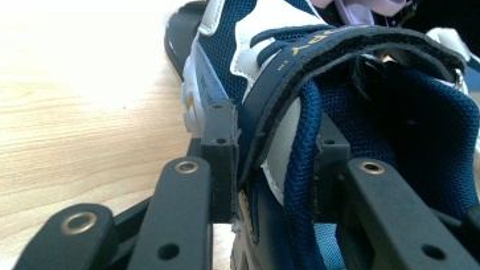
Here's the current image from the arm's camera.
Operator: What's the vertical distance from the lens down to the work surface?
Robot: 21.4cm
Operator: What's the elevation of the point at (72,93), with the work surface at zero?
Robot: 0.0cm
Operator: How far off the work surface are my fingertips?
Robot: 14.1cm
